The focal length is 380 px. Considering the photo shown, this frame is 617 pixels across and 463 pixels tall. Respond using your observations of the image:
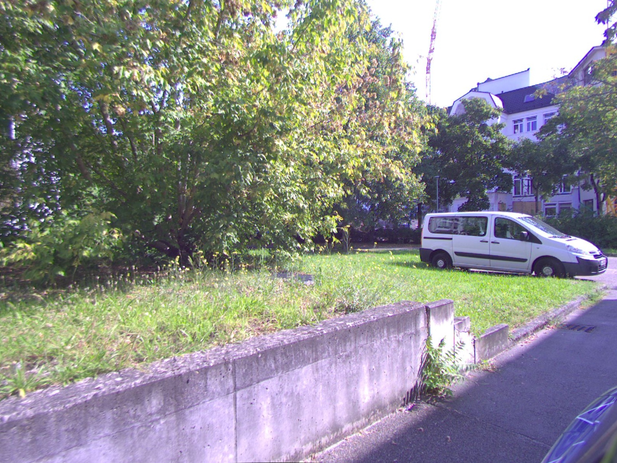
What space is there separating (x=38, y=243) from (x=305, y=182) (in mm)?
4278

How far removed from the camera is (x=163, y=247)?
21.2 feet

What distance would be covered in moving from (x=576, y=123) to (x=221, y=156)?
34813 millimetres

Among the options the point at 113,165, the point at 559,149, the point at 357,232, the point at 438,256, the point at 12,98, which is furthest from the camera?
the point at 357,232

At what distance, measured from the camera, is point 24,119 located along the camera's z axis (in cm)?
357

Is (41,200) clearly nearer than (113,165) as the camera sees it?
Yes

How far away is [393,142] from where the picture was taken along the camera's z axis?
253 inches

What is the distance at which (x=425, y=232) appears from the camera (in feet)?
43.4

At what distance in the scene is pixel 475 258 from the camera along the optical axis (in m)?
12.0

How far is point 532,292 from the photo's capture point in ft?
24.5

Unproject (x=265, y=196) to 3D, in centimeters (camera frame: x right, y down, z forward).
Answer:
(-64, -51, 570)

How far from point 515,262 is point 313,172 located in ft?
25.8

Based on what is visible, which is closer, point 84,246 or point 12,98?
point 12,98

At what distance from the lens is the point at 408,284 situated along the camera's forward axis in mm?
7129

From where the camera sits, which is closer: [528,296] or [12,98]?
[12,98]

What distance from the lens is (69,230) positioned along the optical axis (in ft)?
11.9

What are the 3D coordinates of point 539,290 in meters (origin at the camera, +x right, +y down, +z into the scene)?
(4.39, 1.08, 7.65)

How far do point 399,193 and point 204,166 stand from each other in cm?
1598

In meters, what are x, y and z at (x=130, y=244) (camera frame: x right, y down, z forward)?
(-2.61, 0.18, 5.43)

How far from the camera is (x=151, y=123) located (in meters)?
4.42

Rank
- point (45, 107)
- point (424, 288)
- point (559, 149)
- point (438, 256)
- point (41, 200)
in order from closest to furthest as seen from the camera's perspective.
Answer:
point (45, 107), point (41, 200), point (424, 288), point (438, 256), point (559, 149)

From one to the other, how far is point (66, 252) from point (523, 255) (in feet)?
36.4

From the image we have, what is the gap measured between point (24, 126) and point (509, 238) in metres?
11.5
